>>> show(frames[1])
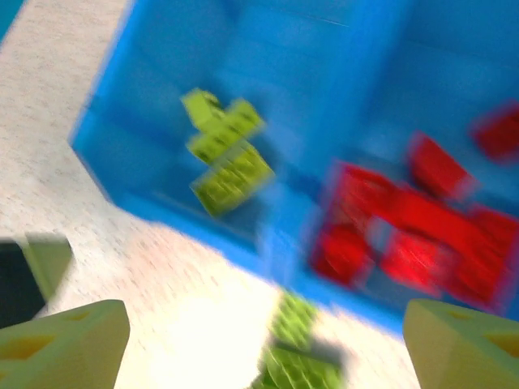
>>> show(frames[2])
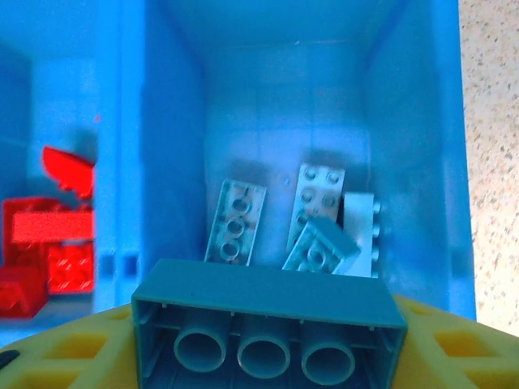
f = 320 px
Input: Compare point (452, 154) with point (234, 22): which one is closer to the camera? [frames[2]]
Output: point (452, 154)
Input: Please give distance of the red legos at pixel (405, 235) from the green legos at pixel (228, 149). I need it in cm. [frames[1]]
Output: 16.1
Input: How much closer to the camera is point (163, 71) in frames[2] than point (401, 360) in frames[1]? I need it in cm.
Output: 7.4
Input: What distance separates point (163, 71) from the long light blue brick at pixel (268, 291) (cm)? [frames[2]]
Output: 14.3
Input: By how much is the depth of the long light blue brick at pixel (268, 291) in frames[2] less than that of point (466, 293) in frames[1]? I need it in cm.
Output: 14.7
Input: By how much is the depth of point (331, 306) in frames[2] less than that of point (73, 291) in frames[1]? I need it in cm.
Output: 24.7
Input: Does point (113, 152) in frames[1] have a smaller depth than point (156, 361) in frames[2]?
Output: No.
